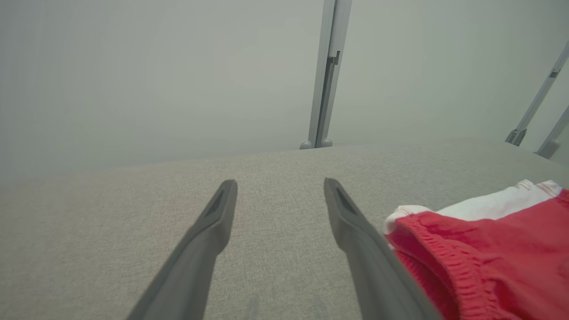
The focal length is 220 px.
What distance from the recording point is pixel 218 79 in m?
0.539

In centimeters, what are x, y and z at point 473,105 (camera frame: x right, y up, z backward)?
(73.0, 24.7, -81.8)

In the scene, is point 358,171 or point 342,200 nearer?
point 342,200

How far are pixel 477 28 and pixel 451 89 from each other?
0.189 meters

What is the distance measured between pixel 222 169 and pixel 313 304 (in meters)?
0.225

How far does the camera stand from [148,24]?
441 mm

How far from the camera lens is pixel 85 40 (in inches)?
16.64

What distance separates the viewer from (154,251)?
198mm

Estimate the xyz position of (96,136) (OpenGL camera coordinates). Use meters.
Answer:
(-0.463, 0.081, -0.525)

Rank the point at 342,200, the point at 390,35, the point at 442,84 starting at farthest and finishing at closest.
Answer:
the point at 442,84, the point at 390,35, the point at 342,200

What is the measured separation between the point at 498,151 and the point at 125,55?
0.813 m

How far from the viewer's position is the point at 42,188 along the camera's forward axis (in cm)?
28.2

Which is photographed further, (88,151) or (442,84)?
(442,84)

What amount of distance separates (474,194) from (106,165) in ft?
2.560

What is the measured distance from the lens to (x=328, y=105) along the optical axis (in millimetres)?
675

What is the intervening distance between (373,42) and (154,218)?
2.203ft

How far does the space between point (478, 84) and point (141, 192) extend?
1075 mm

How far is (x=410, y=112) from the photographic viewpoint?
76.4cm

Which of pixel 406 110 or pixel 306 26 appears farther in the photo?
pixel 406 110

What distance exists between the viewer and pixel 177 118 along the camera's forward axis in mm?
561

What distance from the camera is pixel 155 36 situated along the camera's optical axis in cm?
45.6

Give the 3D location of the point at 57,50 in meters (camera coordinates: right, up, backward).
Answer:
(-0.462, 0.242, -0.415)

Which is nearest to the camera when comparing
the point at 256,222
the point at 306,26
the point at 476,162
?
the point at 256,222
